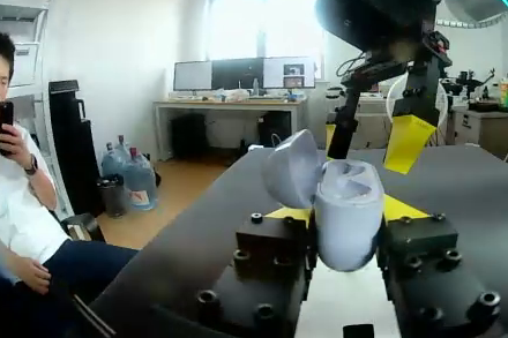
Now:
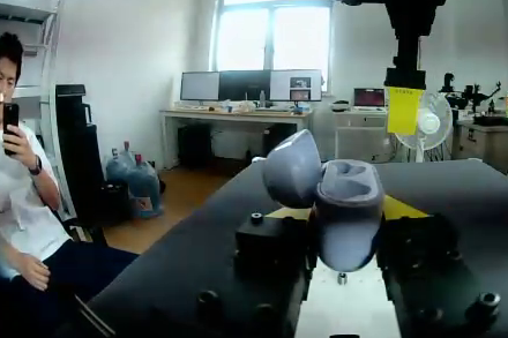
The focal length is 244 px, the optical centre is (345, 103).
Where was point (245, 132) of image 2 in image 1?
[239, 120]
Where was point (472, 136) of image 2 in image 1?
[467, 122]
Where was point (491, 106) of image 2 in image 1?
[485, 93]
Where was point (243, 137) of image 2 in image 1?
[237, 126]
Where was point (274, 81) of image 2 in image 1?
[267, 68]
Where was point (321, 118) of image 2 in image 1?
[315, 104]
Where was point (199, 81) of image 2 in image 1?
[191, 71]
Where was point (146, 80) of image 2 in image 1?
[138, 72]
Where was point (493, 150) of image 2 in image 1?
[488, 136]
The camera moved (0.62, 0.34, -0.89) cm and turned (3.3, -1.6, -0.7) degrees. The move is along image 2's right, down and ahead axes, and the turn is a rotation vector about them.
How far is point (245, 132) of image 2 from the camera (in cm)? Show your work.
In image 1: (239, 120)
Lens distortion: too large to triangulate
Estimated depth ≈ 281.7 cm
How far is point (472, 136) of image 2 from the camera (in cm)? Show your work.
In image 1: (467, 122)
Lens distortion: too large to triangulate
Estimated depth ≈ 154.5 cm
